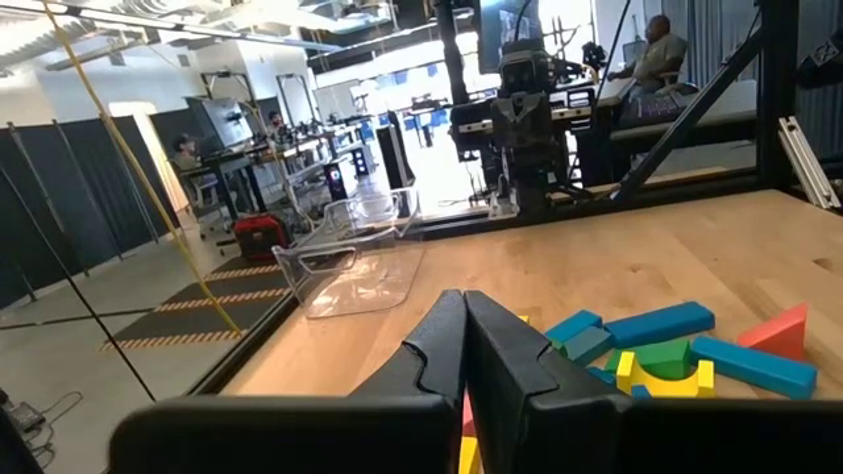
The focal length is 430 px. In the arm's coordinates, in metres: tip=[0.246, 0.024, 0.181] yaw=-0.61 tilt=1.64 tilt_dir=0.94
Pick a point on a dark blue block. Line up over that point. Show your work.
Dark blue block: at (584, 320)
Going straight down, the gripper lands: below the picture
Offset right in the picture ≈ 0.108 m
Offset up in the picture ≈ 0.272 m
Picture right, in the arm's axes = (cos(yaw), sin(yaw)) = (cos(-0.61), sin(-0.61)) = (0.820, -0.573)
Picture up, in the arm's axes = (-sin(yaw), cos(yaw)) = (0.573, 0.820)
Move = offset right * picture right + offset up * picture up = 0.108 * (0.820, -0.573) + 0.272 * (0.573, 0.820) = (0.244, 0.161) m
Goal = tip + move = (0.246, 0.024) + (0.244, 0.161) = (0.490, 0.185) m
Length of the move = sqrt(0.244^2 + 0.161^2) = 0.292 m
Lined up already (within 0.02 m)? 0.292 >= 0.02, so no
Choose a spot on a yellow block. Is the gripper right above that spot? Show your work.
Yellow block: at (694, 387)
Going straight down, the gripper lands: below the picture
Offset right in the picture ≈ 0.153 m
Offset up in the picture ≈ 0.173 m
Picture right, in the arm's axes = (cos(yaw), sin(yaw)) = (cos(-0.61), sin(-0.61)) = (0.820, -0.573)
Picture up, in the arm's axes = (-sin(yaw), cos(yaw)) = (0.573, 0.820)
Move = offset right * picture right + offset up * picture up = 0.153 * (0.820, -0.573) + 0.173 * (0.573, 0.820) = (0.225, 0.054) m
Goal = tip + move = (0.246, 0.024) + (0.225, 0.054) = (0.471, 0.078) m
Length of the move = sqrt(0.225^2 + 0.054^2) = 0.231 m
Lined up (within 0.02 m)? 0.231 >= 0.02, so no
